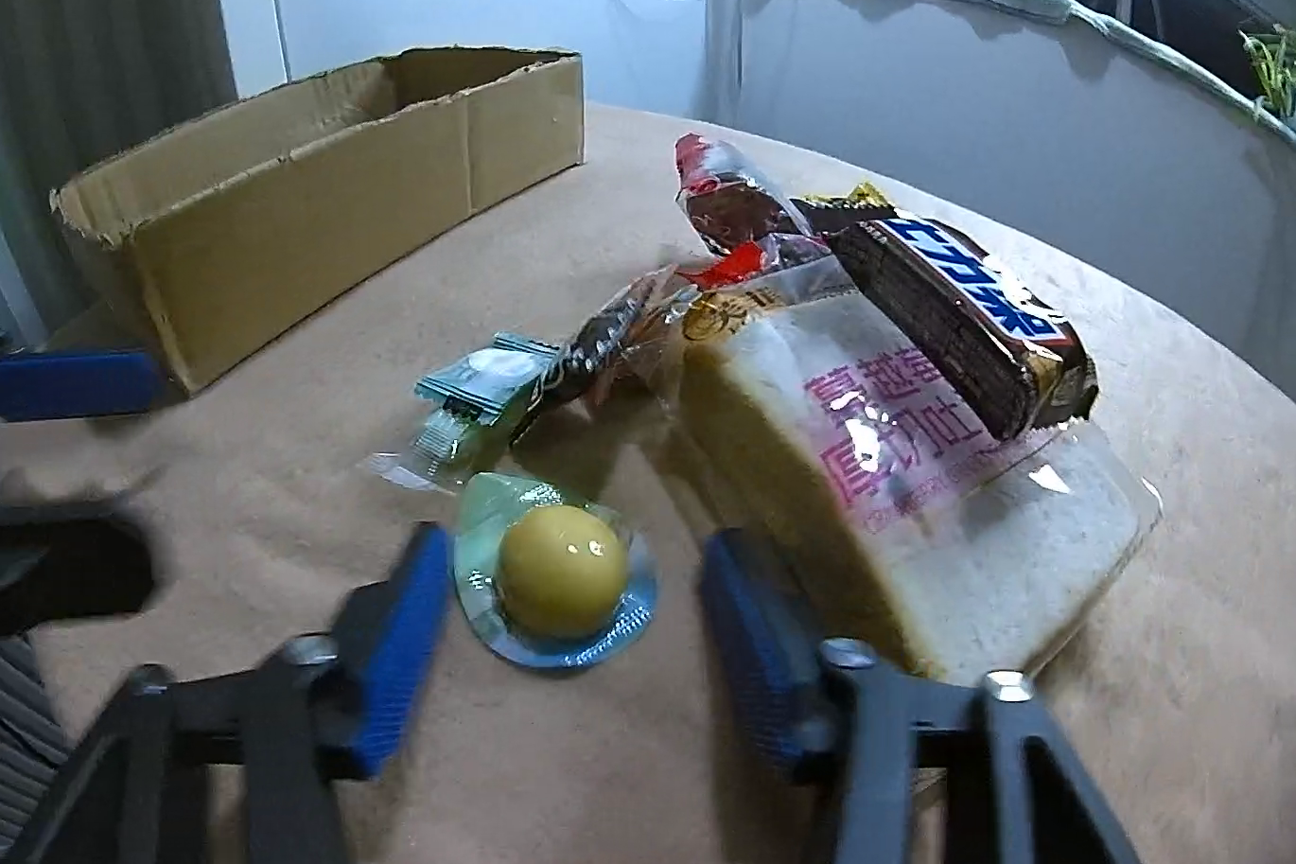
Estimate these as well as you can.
For a robot that picked up the yellow jelly cup, which way would it carry it to reach the open cardboard box located at (304, 219), left or right in the frame? Return JSON.
Answer: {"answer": "left"}
With the gripper camera view in mind, would the yellow jelly cup be wider than 1 cm? Return JSON.
Answer: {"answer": true}
Which way does the yellow jelly cup need to move relative to the camera to reach the open cardboard box located at (304, 219), farther or closer? Return JSON.
Answer: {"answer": "farther"}
In image coordinates, must the yellow jelly cup move up or down to reach the open cardboard box located at (304, 219)? Return JSON.
Answer: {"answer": "up"}
